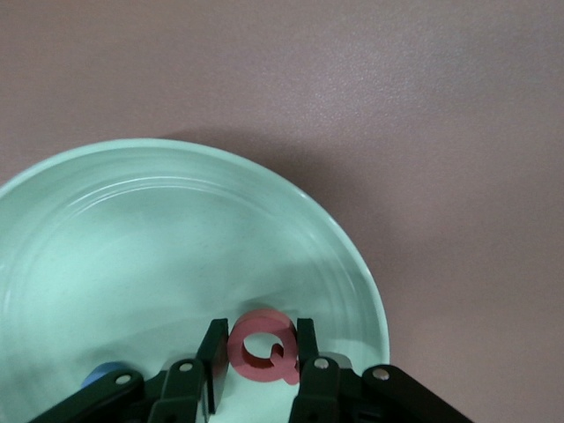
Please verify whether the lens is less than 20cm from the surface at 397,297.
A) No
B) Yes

B)

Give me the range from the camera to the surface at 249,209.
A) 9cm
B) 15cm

B)

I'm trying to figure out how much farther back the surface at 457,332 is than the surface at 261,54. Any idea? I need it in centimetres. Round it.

3cm

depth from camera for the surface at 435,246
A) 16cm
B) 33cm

A)

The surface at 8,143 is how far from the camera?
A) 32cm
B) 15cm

B)

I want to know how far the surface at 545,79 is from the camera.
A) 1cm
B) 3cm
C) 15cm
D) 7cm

C)

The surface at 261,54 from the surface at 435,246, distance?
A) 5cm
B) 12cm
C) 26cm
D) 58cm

B)

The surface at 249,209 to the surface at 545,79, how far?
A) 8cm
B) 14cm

B)

